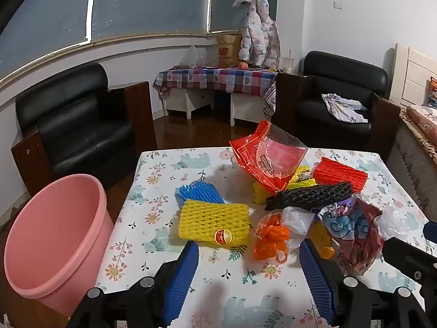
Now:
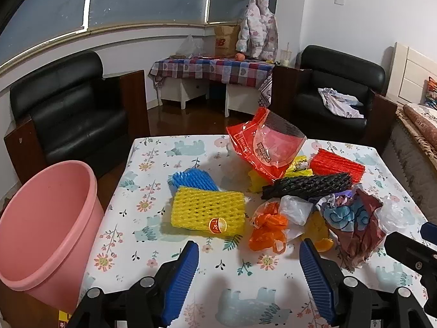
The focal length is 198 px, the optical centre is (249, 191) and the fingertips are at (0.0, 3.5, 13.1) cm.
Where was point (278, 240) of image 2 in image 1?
[281, 251]
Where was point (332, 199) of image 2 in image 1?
[334, 208]
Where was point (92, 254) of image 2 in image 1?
[103, 265]
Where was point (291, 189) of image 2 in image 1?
[293, 200]
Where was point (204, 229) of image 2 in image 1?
[210, 241]
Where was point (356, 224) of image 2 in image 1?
[357, 233]
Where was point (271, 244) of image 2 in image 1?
[274, 254]
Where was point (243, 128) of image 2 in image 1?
[245, 142]
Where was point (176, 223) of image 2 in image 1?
[183, 235]
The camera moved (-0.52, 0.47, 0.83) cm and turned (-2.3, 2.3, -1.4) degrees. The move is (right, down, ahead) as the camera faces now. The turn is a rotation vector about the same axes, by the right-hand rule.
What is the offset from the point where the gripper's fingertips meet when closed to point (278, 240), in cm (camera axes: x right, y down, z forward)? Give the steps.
Match in image 1: (281, 251)
Lens distortion: small
Without the rotation = (281, 251) rotated by (2.3, -2.3, 1.4) degrees = (271, 243)
Shift in x = 271 − 278 = -7 px, too small to triangulate
Depth ≈ 17.1 cm
Right of the camera ≈ 2.6 cm
Down from the camera ≈ 4.4 cm
From the fingertips = (right, down, depth) − fingertips = (2.6, 4.4, 17.1) − (0.0, 3.5, 13.1) = (2.6, 0.9, 4.0) cm
Between the fingers? no
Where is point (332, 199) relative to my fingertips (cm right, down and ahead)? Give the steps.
Match in image 1: (334, 208)
Lens distortion: small
Without the rotation = (334, 208) rotated by (2.3, -2.3, 1.4) degrees = (324, 202)
Shift in x = 324 − 332 = -8 px, too small to triangulate
Depth ≈ 18.9 cm
Right of the camera ≈ 8.4 cm
Down from the camera ≈ 0.8 cm
From the fingertips = (right, down, depth) − fingertips = (8.4, 0.8, 18.9) − (0.0, 3.5, 13.1) = (8.4, -2.7, 5.8) cm
Between the fingers? no
